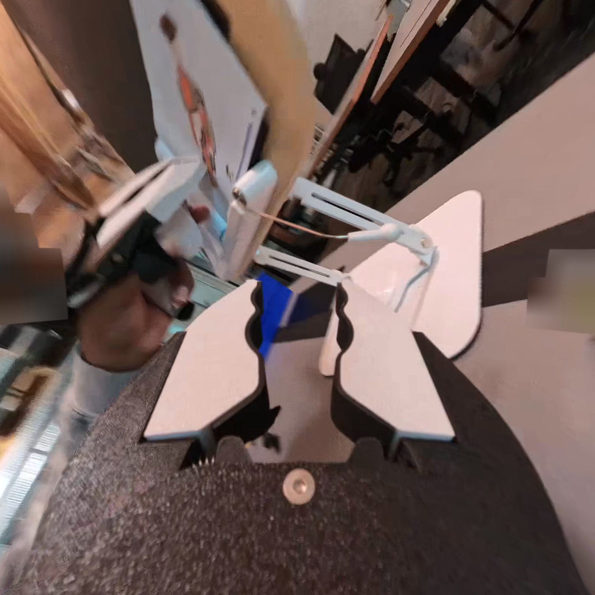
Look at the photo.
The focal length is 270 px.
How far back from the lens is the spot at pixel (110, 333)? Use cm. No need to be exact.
22 cm
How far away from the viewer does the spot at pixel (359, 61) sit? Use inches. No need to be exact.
75 in
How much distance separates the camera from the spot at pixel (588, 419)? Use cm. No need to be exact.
11 cm
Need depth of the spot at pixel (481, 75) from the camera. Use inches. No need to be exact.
72 in
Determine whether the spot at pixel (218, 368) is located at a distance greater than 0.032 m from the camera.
Yes
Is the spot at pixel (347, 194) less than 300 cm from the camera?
No
